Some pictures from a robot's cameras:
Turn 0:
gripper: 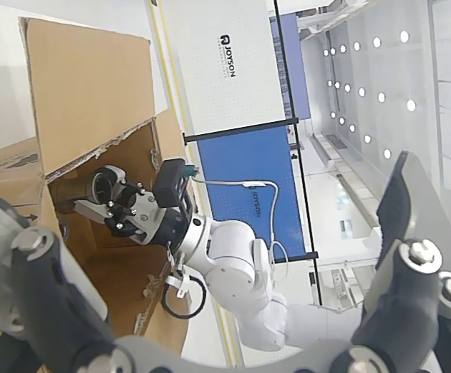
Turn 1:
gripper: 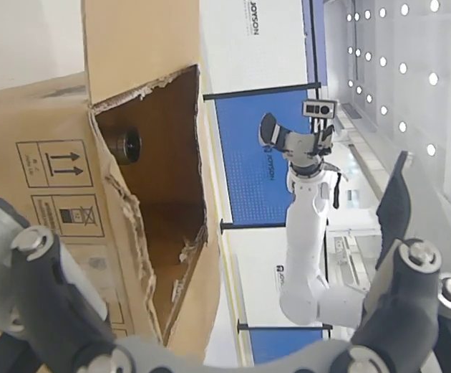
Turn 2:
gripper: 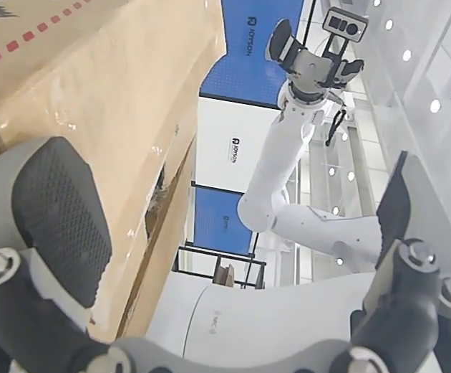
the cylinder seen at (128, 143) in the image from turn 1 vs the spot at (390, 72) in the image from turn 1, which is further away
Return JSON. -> {"estimate": "spot at (390, 72) in the image from turn 1"}
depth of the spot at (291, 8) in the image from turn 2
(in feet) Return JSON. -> {"estimate_ft": 9.3}
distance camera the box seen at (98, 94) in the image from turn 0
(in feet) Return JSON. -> {"estimate_ft": 1.1}
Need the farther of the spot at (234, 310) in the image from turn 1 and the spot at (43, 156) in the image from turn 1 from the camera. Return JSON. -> {"estimate": "spot at (234, 310) in the image from turn 1"}
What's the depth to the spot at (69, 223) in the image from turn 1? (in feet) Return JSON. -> {"estimate_ft": 0.8}
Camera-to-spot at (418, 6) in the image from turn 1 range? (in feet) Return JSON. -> {"estimate_ft": 18.4}
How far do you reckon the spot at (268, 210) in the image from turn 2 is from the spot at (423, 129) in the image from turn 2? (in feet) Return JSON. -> {"estimate_ft": 18.7}
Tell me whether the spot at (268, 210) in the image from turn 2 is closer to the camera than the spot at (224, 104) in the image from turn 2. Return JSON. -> {"estimate": true}
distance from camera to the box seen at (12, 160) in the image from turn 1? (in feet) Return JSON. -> {"estimate_ft": 0.7}
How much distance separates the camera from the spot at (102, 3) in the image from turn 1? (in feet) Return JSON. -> {"estimate_ft": 0.6}
